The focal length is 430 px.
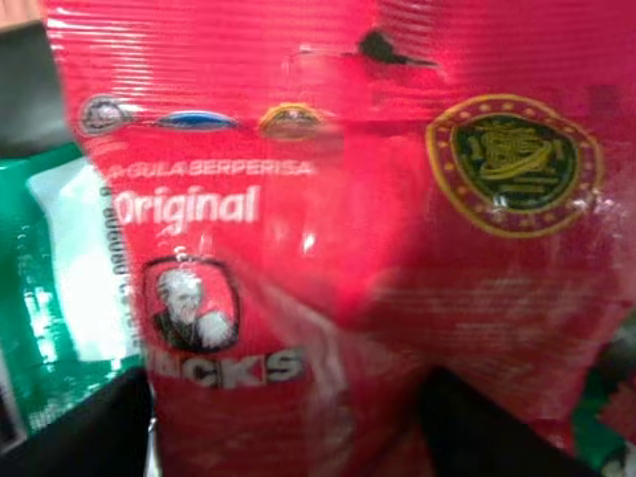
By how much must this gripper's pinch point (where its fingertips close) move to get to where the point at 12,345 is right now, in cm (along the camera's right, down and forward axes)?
(-6.9, -0.7, 0.7)

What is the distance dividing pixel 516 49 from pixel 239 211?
0.059m

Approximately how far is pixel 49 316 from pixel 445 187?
0.316ft

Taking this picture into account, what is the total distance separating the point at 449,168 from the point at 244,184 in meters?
0.034

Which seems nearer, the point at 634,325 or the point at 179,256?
the point at 179,256

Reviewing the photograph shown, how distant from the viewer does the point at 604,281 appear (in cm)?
7.9

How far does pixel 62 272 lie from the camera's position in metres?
0.100

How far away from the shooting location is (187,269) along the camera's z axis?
70 mm

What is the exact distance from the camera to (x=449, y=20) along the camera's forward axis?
0.081m

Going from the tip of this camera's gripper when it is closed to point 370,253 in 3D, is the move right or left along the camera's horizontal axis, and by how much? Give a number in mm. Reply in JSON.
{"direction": "right", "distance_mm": 17}

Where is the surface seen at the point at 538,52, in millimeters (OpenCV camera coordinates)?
(40, -34, 82)

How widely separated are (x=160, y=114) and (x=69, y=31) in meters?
0.021

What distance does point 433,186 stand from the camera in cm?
7.3

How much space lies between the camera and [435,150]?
7.4 cm

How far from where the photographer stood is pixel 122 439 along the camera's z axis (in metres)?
0.080

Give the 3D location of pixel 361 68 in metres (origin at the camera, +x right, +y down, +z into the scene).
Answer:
(0.008, -0.031, 0.079)

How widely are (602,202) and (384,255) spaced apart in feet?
0.130

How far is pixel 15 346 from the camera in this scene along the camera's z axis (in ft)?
0.336

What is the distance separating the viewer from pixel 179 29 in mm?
73

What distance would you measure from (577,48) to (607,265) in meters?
0.040

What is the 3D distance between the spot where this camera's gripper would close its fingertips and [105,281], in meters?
0.049

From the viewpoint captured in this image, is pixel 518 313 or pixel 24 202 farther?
pixel 24 202

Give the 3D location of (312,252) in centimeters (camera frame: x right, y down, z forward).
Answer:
(-0.1, 0.2, 7.0)

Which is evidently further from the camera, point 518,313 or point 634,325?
point 634,325
